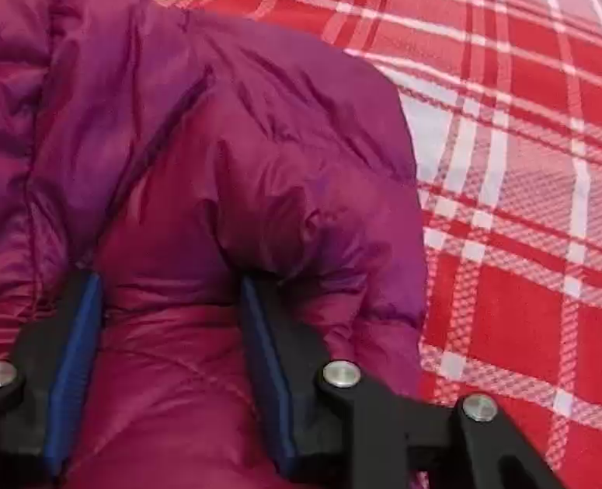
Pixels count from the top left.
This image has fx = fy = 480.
3D distance between the spot at (449,71) and the spot at (302,321) (centimeters): 16.4
camera range to the spot at (223,310) (centimeters): 11.0
Distance (the spot at (69,61), the spot at (457,110)) (centimeters): 16.2
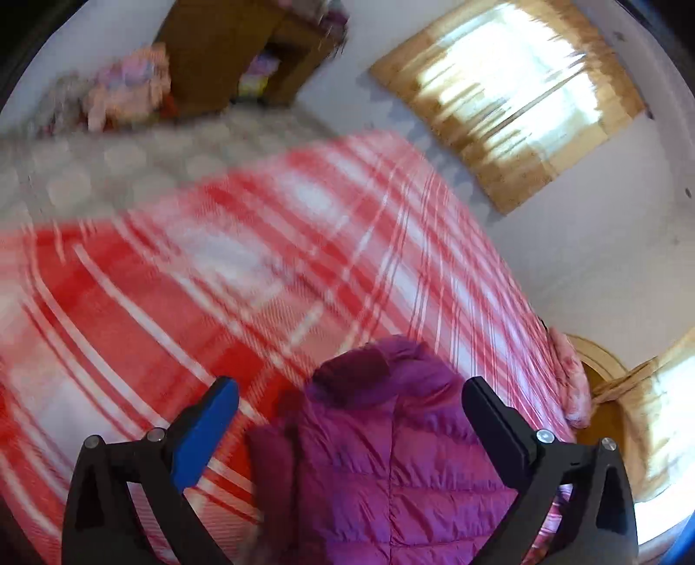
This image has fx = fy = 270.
3D distance between the spot at (328,74) and the spot at (440,167) (centimeters): 113.7
camera range to the spot at (328,74) (centimeters): 148.3
Distance (the spot at (567,317), the spot at (309,302)) (centimeters): 237.3
